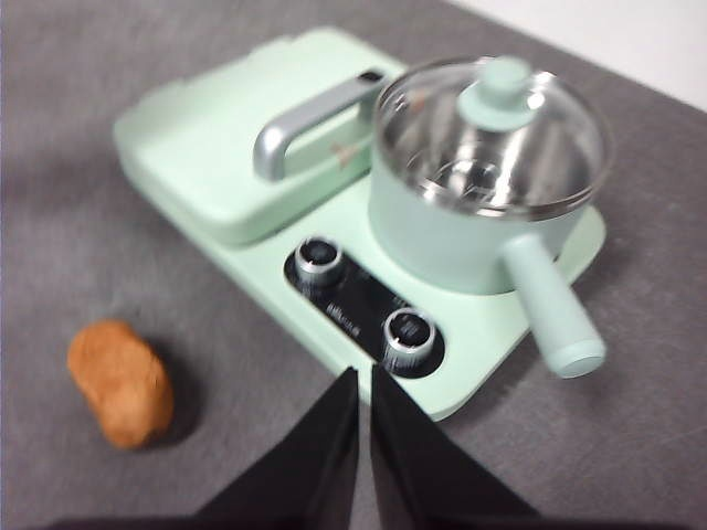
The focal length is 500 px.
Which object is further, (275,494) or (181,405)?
(181,405)

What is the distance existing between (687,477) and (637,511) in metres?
0.048

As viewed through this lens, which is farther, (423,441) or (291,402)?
(291,402)

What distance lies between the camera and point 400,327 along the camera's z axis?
319mm

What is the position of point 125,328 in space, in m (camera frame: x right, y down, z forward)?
(-0.163, 0.045, 0.344)

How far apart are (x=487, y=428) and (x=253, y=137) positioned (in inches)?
11.25

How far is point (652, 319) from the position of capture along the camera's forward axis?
16.59 inches

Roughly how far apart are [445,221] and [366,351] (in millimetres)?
99

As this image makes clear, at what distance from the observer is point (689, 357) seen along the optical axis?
1.315 feet

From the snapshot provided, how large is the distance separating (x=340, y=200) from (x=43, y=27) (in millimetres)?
545

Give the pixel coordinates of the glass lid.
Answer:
(495, 130)

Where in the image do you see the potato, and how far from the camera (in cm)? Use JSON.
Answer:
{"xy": [119, 382], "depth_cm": 31.5}

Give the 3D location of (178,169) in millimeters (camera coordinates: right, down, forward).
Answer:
(-139, -71, 377)

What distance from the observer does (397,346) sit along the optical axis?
31.1 cm

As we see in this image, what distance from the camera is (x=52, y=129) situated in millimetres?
533

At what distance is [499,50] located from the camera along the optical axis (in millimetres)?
687

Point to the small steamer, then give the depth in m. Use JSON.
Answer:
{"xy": [474, 211], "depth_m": 0.296}

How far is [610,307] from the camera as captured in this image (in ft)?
1.399

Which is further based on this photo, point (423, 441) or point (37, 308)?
point (37, 308)

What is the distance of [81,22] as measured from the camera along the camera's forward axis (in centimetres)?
67.1
